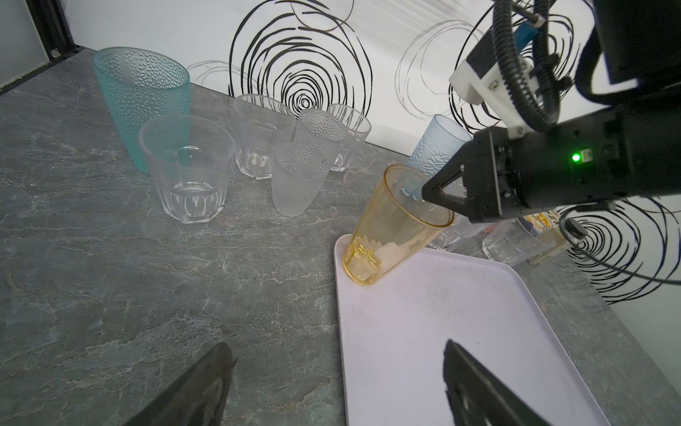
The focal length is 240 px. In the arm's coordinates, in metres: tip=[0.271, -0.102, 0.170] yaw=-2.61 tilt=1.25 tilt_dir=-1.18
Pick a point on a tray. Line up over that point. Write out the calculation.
Tray: at (445, 296)
Going straight down, the gripper lands at: (263, 412)
Offset right in the picture ≈ 0.247 m
Offset up in the picture ≈ 0.139 m
Picture right, in the arm's axes = (cos(yaw), sin(yaw)) = (cos(-2.61), sin(-2.61)) = (-0.862, -0.507)
Picture up, in the arm's axes = (-sin(yaw), cos(yaw)) = (0.507, -0.862)
Move = offset right × picture right + offset up × picture up = 0.247 × (-0.862, -0.507) + 0.139 × (0.507, -0.862) = (-0.142, -0.245) m
Target = tip + move = (0.271, -0.102) + (-0.142, -0.245) = (0.129, -0.347) m
Length of the move = √((-0.142)² + (-0.245)²) = 0.283 m
Lined up before the move (within 0.02 m)? 0.283 ≥ 0.02, so no
